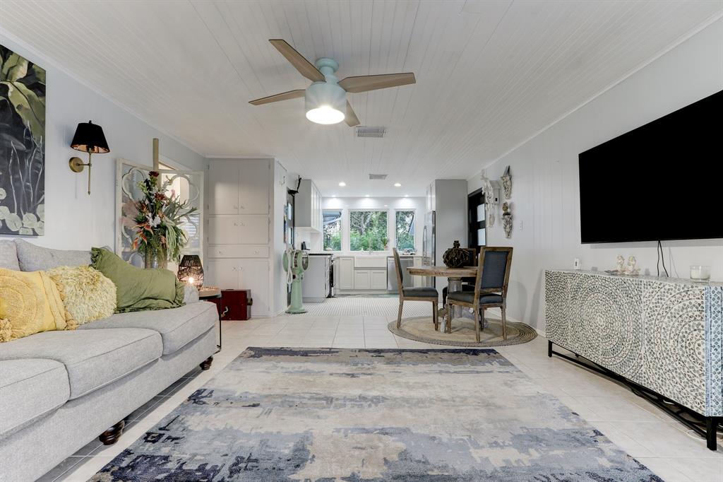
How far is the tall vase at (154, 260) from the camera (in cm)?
332.0
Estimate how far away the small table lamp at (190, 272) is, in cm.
369.7
